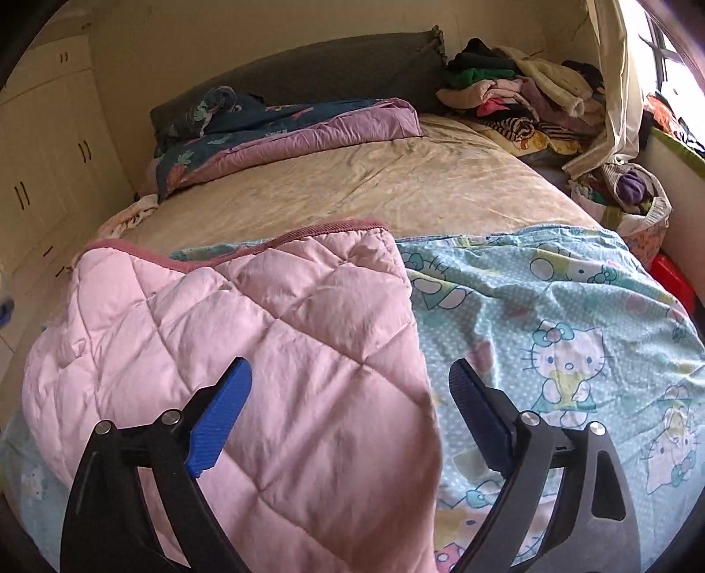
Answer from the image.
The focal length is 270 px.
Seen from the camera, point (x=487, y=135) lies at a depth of 97.3 cm.
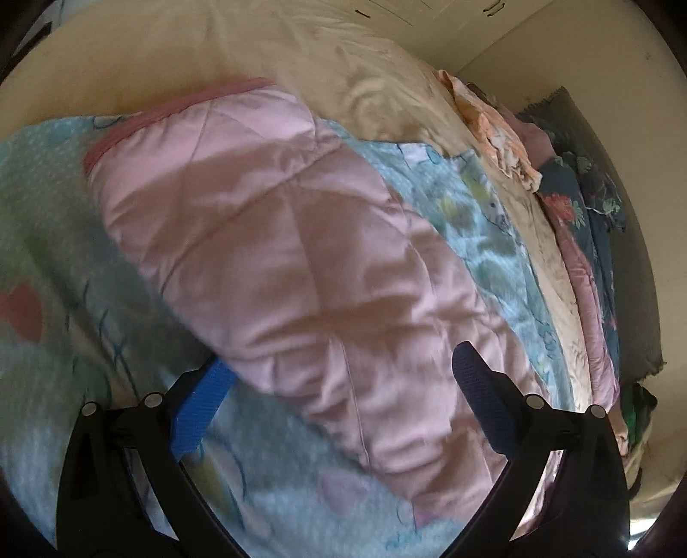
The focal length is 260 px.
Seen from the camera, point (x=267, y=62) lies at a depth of 18.9 cm.
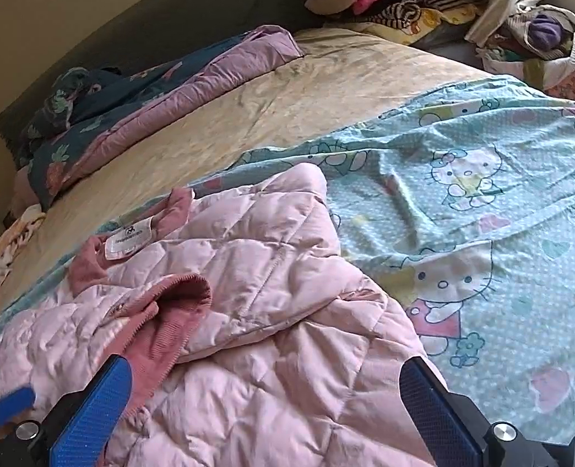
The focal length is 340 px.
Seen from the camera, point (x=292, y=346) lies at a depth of 22.6 cm.
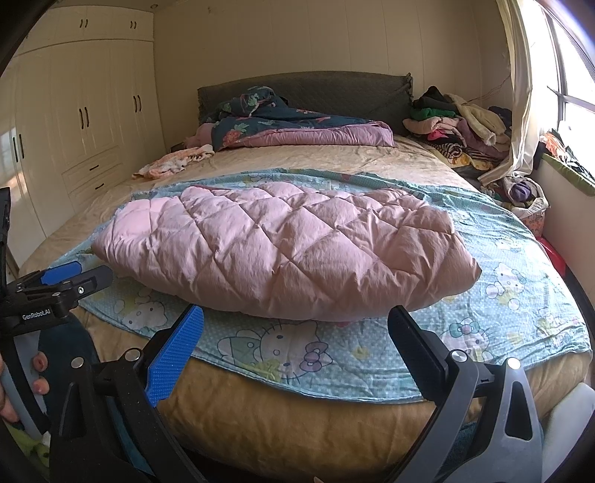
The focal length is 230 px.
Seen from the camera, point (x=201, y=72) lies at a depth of 187.2 cm.
